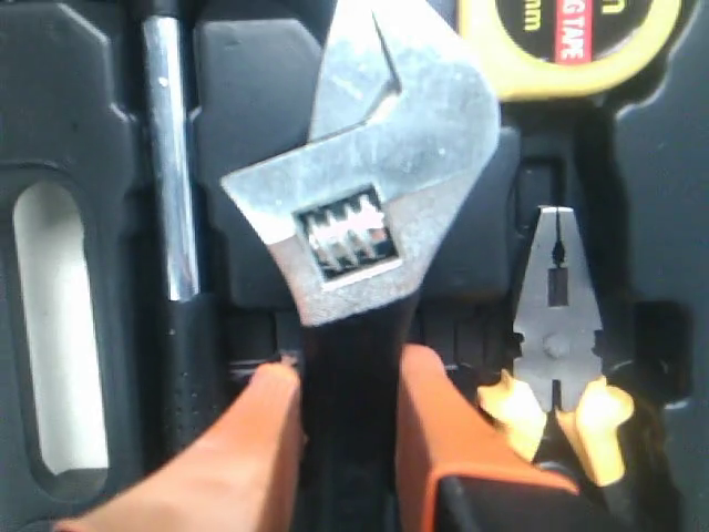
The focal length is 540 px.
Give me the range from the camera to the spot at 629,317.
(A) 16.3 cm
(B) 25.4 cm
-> (A) 16.3 cm
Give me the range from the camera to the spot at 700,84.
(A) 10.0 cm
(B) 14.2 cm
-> (B) 14.2 cm
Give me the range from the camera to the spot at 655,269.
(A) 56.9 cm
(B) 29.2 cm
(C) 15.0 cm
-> (C) 15.0 cm
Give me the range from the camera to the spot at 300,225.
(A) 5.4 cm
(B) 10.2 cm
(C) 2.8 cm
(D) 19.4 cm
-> (B) 10.2 cm
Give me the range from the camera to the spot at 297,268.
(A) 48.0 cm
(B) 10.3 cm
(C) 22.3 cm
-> (B) 10.3 cm
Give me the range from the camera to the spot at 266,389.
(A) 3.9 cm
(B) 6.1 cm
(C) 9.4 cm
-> (C) 9.4 cm
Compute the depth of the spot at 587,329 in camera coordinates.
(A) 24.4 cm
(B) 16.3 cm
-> (B) 16.3 cm
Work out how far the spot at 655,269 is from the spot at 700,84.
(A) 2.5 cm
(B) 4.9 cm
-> (B) 4.9 cm
